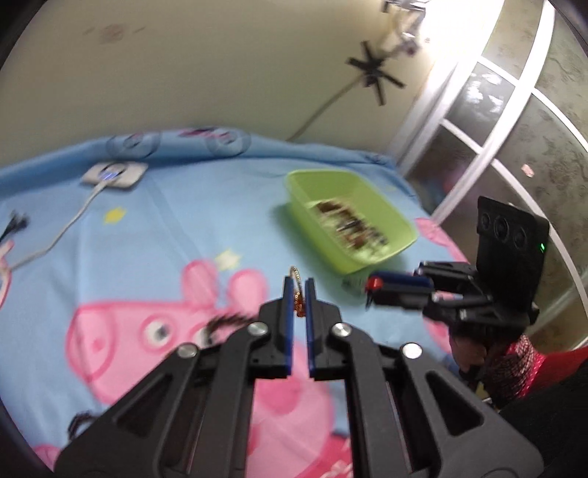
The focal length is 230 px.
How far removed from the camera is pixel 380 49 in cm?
34.7

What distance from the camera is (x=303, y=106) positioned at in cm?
40.0

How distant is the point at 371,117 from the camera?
1.703 ft

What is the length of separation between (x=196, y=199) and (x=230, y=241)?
8.1 centimetres

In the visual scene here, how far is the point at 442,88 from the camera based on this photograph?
1.578ft

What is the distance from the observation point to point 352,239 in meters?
0.32

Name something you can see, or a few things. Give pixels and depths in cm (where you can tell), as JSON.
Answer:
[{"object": "blue cartoon bedsheet", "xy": [184, 228], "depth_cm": 23.8}, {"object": "white charger", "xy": [114, 175], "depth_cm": 23.2}, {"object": "small gold ring charm", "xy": [296, 276]}, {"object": "green basket", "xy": [331, 254], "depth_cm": 26.7}]

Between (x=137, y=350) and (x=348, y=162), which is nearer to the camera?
(x=137, y=350)

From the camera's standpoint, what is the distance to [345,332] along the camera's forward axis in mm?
74

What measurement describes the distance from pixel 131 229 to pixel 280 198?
0.722 feet

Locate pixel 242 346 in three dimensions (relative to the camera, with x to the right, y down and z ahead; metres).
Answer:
(-0.019, 0.039, 0.069)

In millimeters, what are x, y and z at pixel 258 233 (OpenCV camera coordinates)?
(-48, 0, 278)

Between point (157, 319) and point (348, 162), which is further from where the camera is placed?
point (348, 162)

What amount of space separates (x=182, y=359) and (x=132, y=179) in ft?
0.93

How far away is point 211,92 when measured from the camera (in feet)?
0.93

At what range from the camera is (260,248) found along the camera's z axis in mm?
263

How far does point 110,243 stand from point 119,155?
151mm
